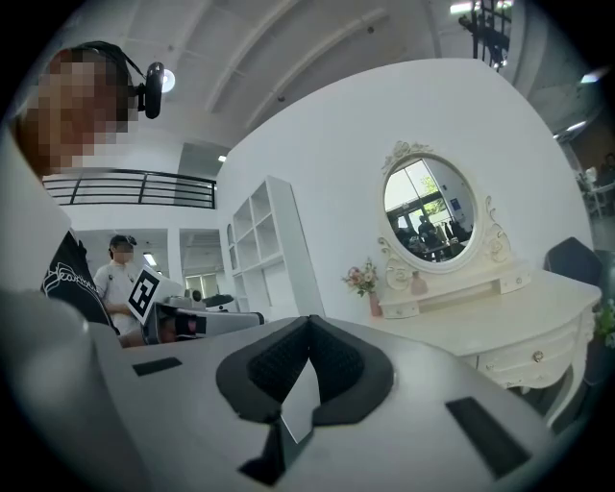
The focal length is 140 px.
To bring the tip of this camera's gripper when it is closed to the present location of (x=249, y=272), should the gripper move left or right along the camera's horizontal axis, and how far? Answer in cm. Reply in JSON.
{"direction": "left", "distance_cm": 58.7}

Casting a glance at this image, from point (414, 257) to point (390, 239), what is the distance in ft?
0.499

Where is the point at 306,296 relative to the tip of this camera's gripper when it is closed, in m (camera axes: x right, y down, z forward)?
(-0.008, 0.304, 0.859)

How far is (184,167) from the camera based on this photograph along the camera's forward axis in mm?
2899

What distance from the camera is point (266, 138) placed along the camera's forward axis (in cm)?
155.7

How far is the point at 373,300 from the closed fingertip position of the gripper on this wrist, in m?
0.766

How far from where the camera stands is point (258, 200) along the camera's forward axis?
1.258 metres

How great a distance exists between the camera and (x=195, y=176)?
3023mm

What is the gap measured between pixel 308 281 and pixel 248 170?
173.9 cm

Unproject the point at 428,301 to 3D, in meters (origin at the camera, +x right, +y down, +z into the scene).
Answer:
(0.542, 0.257, 0.522)

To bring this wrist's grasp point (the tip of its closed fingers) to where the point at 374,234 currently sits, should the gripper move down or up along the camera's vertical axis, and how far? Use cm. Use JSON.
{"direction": "up", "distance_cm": 10.9}

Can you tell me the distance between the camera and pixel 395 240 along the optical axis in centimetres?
69.3

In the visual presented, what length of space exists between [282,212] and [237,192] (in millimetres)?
1393

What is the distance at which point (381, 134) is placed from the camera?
71.8 cm

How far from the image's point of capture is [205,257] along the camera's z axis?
3.242 meters

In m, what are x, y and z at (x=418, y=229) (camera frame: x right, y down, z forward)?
(0.582, -0.081, 0.657)

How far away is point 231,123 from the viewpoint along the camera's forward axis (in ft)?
9.443

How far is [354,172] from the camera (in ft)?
2.824

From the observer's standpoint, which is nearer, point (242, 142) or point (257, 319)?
point (257, 319)

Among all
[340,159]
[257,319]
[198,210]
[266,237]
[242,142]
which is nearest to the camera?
[257,319]

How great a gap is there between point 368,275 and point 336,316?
1.556ft

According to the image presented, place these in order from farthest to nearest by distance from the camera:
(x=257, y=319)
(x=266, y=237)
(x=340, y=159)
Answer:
(x=266, y=237), (x=340, y=159), (x=257, y=319)

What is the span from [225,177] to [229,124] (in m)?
1.961

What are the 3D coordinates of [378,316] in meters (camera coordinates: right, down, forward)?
(0.378, 0.391, 0.696)

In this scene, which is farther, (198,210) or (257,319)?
(198,210)

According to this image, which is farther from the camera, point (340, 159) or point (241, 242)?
point (241, 242)

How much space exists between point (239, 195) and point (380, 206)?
1.924m
